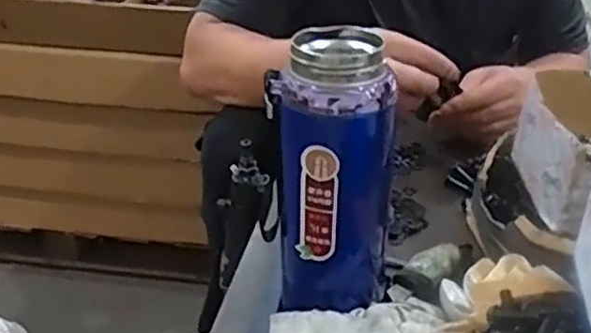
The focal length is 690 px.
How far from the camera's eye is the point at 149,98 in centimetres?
144.6

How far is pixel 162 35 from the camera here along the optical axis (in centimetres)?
138.1

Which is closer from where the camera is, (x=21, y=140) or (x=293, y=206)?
(x=293, y=206)

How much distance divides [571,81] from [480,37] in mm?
408

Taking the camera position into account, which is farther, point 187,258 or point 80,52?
point 187,258

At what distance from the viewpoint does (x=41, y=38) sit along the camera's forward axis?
1390mm

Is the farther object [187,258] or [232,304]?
[187,258]

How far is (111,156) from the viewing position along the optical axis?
151.4cm

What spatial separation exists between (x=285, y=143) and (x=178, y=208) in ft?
3.623

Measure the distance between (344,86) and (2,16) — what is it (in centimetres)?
111.6

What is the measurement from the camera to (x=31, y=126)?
1.487 metres

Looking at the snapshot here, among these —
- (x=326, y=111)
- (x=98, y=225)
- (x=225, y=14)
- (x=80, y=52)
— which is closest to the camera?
(x=326, y=111)

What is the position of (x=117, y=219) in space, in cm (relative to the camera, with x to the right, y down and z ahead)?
(-40.1, 11.9, 158.0)

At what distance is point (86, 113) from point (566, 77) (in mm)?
1098

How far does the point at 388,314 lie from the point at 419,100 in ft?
1.003

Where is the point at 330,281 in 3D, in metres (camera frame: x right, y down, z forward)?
(0.027, 0.088, 0.526)

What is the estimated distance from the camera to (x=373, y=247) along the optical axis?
52.8 centimetres

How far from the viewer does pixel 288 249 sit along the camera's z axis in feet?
1.682

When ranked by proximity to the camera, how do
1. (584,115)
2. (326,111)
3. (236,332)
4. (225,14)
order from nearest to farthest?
(326,111) → (236,332) → (584,115) → (225,14)

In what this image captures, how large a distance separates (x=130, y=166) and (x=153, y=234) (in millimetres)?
166

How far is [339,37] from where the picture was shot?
0.471m

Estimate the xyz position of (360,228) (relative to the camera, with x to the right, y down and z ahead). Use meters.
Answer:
(0.048, 0.046, 0.507)

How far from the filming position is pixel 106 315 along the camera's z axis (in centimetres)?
132.6
